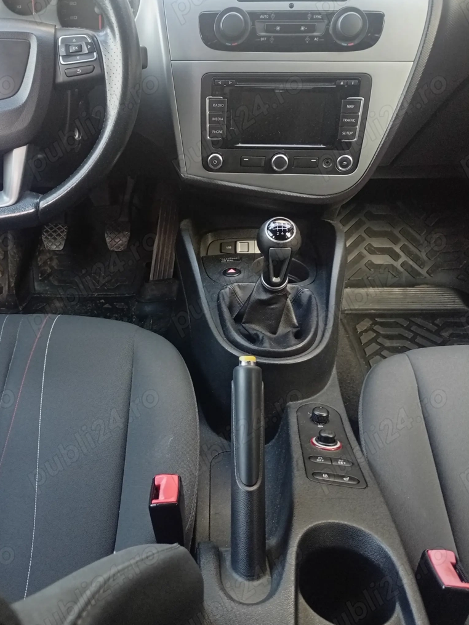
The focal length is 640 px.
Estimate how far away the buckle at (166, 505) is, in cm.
69.2
